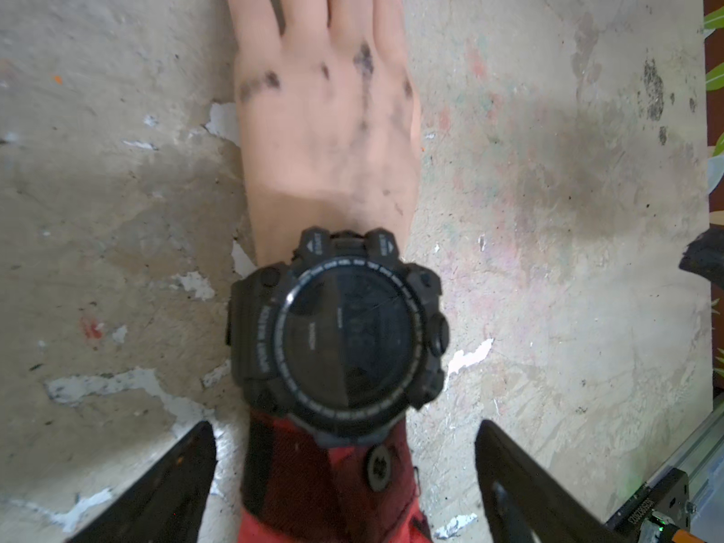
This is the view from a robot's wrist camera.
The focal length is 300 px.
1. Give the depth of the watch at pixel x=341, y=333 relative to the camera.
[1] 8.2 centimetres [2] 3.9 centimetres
1
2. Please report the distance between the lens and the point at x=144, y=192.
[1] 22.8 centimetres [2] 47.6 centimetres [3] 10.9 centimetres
3
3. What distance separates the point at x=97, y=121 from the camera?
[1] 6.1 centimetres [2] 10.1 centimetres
2
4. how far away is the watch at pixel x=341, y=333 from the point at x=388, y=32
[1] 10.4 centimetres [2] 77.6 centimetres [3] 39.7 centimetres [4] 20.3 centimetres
1
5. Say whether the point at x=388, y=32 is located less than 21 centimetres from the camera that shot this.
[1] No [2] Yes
2
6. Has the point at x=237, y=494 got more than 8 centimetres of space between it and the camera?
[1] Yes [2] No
1
